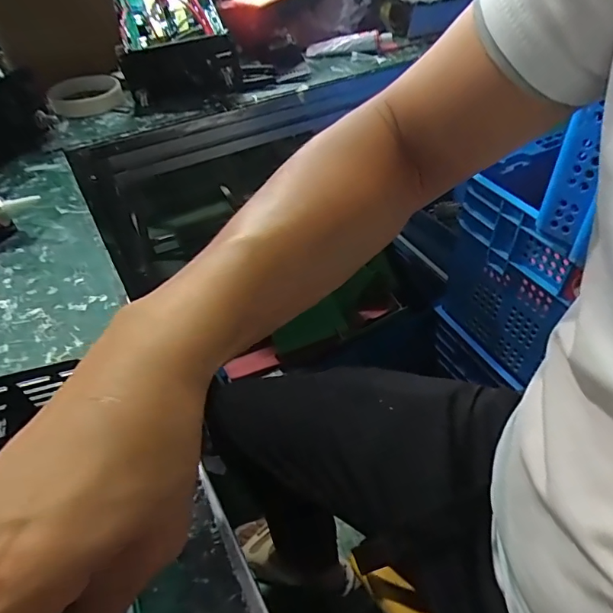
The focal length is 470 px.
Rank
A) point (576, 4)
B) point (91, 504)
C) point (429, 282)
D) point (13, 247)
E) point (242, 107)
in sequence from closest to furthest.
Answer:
point (91, 504) < point (576, 4) < point (13, 247) < point (242, 107) < point (429, 282)

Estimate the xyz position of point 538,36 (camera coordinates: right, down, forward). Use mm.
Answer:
(112, -130, 229)

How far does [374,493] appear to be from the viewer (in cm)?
45.6

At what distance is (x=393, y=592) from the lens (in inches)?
18.19

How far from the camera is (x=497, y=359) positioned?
825 millimetres

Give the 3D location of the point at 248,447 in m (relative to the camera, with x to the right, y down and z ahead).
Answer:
(-0.068, 0.164, 0.552)

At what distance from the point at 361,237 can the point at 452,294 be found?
0.700 metres

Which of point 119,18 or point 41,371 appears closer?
point 41,371

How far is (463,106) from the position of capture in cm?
27.8

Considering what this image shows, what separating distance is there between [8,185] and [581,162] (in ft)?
1.920

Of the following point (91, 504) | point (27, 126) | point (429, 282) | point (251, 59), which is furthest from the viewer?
point (429, 282)

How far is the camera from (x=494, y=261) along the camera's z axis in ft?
2.416

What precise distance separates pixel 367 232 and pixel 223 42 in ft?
1.219

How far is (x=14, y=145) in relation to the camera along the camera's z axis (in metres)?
0.502

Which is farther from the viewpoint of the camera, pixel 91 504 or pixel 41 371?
pixel 41 371

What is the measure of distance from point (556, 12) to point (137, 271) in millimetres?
555

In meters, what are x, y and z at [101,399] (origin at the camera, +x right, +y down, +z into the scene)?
(-0.071, 0.032, 0.164)

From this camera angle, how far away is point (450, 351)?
3.030 ft

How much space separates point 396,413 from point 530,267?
35.4 cm

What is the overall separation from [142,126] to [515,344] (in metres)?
0.641

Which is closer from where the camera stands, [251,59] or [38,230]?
[38,230]

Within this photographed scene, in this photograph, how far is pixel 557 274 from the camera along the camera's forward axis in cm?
64.7

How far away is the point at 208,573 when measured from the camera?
22.1 cm
